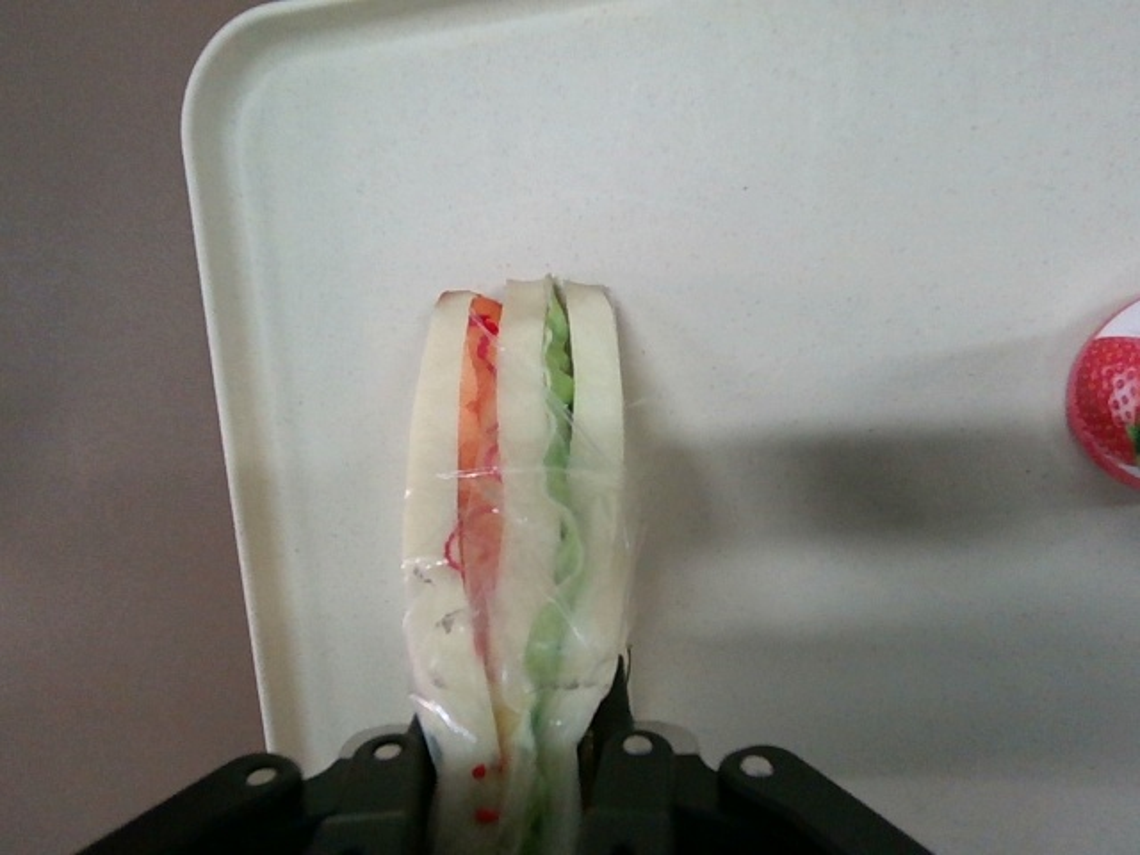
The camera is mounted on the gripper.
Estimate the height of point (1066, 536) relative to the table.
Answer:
approx. 0.00 m
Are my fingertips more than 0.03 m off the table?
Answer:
yes
